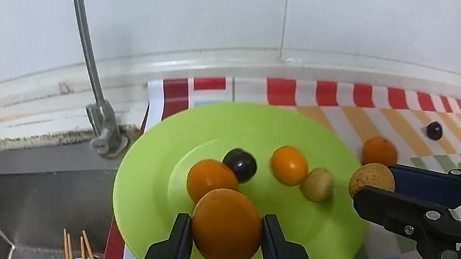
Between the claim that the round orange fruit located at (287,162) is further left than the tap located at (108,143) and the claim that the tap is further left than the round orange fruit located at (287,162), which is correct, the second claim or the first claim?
the second claim
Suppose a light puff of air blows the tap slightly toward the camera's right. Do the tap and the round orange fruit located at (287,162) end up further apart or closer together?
closer together
